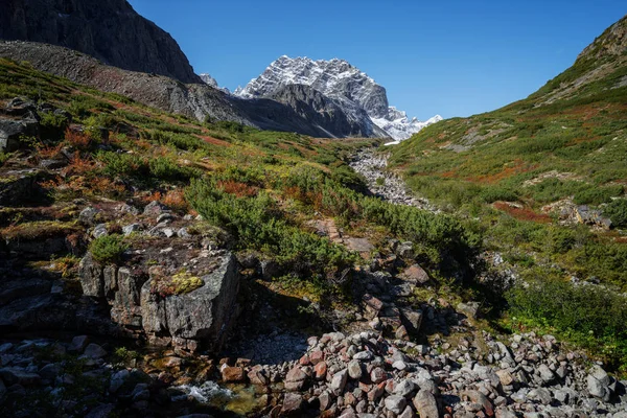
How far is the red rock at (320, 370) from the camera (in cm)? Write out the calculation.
Opposite edges: (320, 361), (320, 379)
Real span ≈ 34.6 cm
Span in pixels = 379 - 361 = 18 px
Focal length ≈ 310 px
Distance from the camera = focal length * real span / span in pixels = 310 * 34.6 / 18 = 595.9 cm
